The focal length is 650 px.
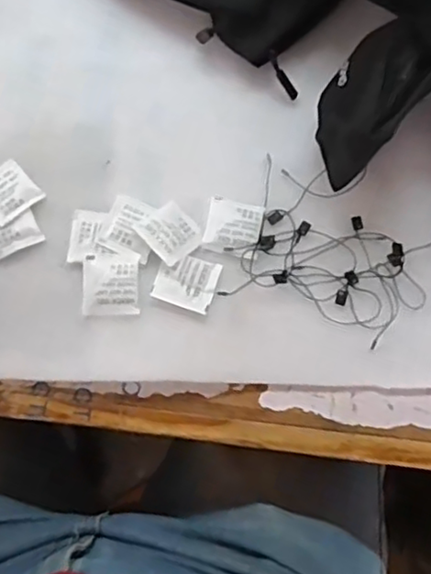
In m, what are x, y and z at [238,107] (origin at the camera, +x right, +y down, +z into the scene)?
(0.018, -0.138, 0.497)

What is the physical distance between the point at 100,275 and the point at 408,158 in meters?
0.24

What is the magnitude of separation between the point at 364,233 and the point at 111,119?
0.21 meters

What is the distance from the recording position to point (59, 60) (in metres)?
0.51

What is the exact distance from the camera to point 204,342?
45.5 cm

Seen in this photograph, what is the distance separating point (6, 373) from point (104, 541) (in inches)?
5.35

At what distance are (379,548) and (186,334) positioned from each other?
0.787 ft

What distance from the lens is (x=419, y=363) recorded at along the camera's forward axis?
1.512ft

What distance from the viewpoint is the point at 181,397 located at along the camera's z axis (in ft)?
1.49

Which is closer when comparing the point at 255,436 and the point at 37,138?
the point at 255,436

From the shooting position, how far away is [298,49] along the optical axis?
1.621 feet

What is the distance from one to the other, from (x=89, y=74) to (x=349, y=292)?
10.28 inches

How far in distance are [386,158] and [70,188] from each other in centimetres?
23.5

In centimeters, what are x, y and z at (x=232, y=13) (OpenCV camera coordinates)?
(1.3, -20.4, 48.0)

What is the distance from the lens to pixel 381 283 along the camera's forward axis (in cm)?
46.3

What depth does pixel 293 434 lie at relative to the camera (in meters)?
0.45

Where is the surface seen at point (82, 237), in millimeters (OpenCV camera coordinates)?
(-96, -35, 465)

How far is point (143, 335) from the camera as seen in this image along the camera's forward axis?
1.485ft

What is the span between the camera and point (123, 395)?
17.80 inches
